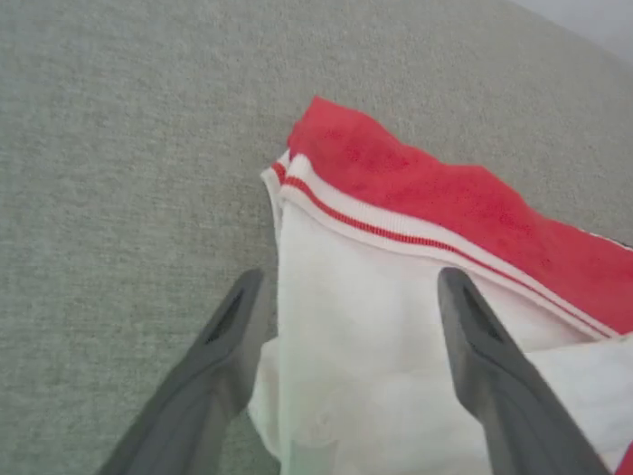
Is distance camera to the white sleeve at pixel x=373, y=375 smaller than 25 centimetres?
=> yep
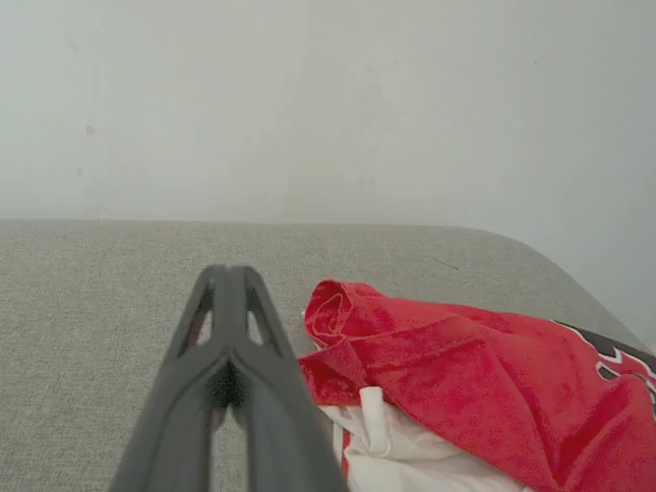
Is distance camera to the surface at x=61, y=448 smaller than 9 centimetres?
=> nope
